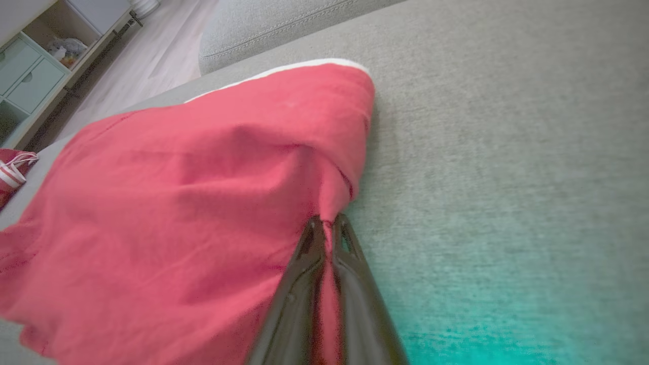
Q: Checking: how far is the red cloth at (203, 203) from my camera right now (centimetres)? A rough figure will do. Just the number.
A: 9
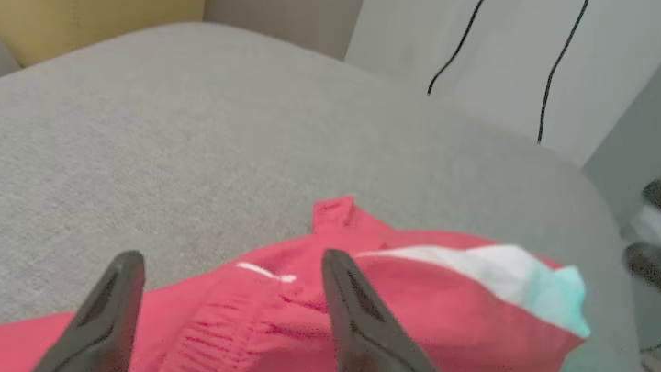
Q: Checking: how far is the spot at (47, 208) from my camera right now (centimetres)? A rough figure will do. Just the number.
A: 20
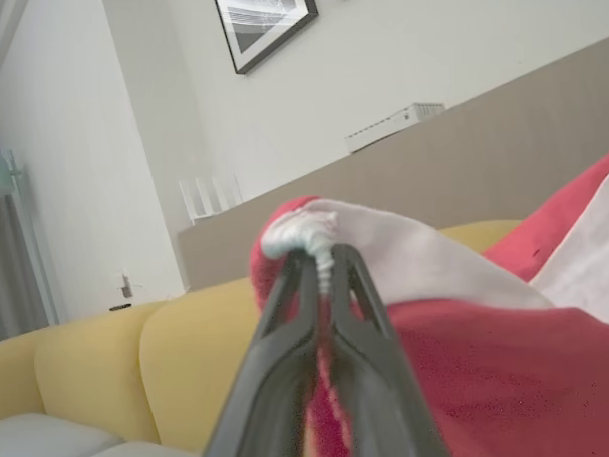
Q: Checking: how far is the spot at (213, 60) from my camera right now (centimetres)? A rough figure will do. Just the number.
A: 183
